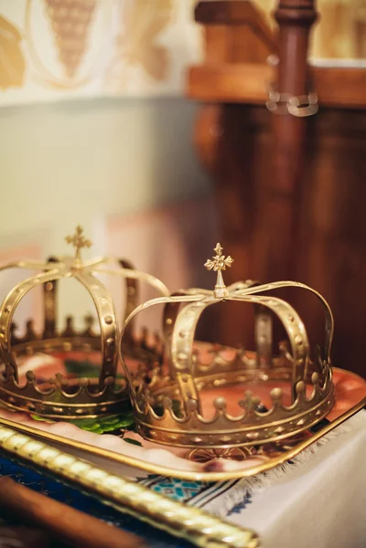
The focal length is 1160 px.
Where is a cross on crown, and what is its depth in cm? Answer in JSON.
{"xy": [219, 268], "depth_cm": 106.7}
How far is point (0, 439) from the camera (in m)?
1.025
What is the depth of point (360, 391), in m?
1.115
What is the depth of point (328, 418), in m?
1.056
